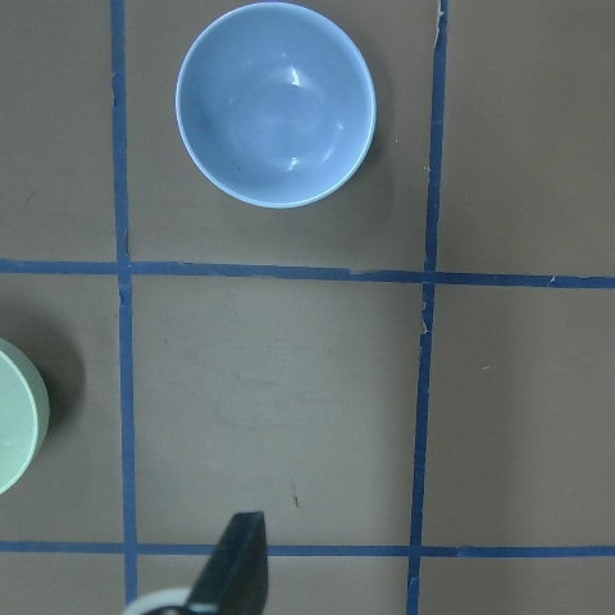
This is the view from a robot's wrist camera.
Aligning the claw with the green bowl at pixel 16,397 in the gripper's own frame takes 314 mm to the left and 46 mm down.
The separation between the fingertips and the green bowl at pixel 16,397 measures 436 mm.
